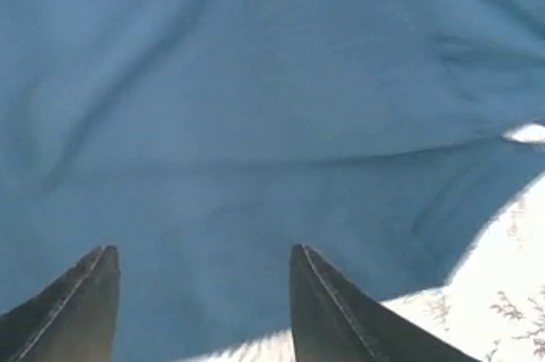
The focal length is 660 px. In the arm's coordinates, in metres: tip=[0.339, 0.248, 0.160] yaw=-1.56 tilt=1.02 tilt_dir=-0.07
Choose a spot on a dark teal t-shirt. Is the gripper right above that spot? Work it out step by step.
Dark teal t-shirt: at (202, 19)
Spot straight below the gripper: (164, 267)
Gap right in the picture ≈ 0.016 m
Gap up in the picture ≈ 0.112 m
Picture right, in the arm's axes = (cos(yaw), sin(yaw)) = (cos(-1.56), sin(-1.56)) = (0.011, -1.000)
Picture up, in the arm's axes = (-sin(yaw), cos(yaw)) = (1.000, 0.011)
Move = gap right × picture right + gap up × picture up = 0.016 × (0.011, -1.000) + 0.112 × (1.000, 0.011) = (0.112, -0.015) m
Target = tip + move = (0.339, 0.248) + (0.112, -0.015) = (0.451, 0.233) m
Length of the move = √(0.112² + (-0.015)²) = 0.113 m
Lined up (within 0.02 m)? 0.113 ≥ 0.02, so no
